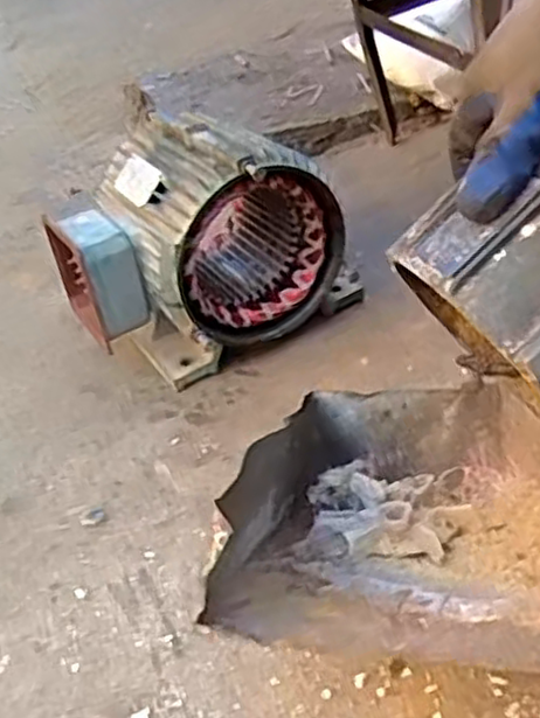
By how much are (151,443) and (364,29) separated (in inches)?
24.15

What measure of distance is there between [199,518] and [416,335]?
30.5 cm

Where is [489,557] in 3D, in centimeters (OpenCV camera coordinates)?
(15.0, 13.5, 55.2)

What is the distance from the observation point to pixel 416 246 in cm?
38.3

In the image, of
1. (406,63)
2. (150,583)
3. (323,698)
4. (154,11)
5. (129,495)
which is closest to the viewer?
(323,698)

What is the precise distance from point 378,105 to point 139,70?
24.09 inches

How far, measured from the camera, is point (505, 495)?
0.607m

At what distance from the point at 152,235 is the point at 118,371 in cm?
17.3

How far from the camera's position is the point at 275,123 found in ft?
3.743

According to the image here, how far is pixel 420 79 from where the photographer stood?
3.693 ft

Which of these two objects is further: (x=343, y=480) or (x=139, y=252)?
(x=139, y=252)

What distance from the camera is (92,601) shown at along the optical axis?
609 mm

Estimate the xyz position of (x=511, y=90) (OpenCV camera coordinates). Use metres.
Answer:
(0.111, -0.124, 0.360)

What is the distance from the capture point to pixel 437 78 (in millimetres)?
1115

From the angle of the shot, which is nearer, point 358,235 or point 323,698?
point 323,698

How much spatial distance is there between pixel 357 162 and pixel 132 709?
0.820 m

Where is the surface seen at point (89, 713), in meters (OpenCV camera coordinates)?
(-0.119, 0.234, 0.539)

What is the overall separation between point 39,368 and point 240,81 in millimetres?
645

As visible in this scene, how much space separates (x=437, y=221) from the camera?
386mm

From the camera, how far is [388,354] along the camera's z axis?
0.807 metres

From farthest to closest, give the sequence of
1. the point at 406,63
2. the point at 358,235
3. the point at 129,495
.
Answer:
the point at 406,63, the point at 358,235, the point at 129,495

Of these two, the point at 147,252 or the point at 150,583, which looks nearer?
the point at 150,583

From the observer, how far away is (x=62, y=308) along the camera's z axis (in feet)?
3.089
